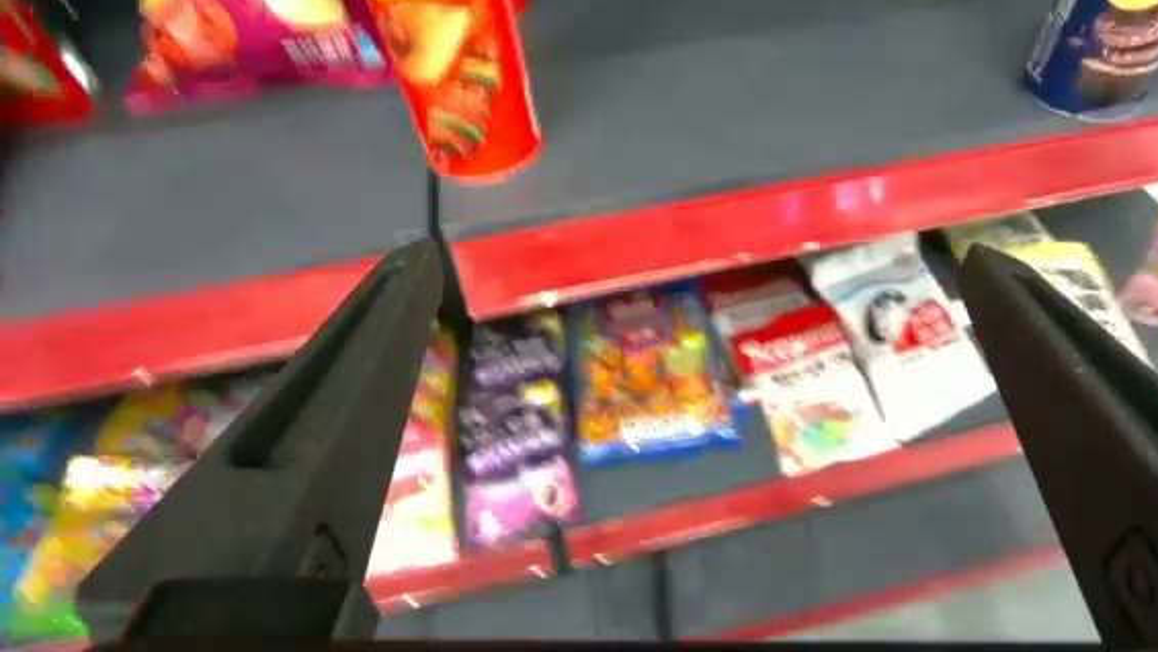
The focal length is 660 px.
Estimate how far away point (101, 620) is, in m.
0.062
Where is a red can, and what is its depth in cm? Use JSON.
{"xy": [441, 37], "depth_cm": 28.9}
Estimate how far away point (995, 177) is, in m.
0.358
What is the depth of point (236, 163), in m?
0.373
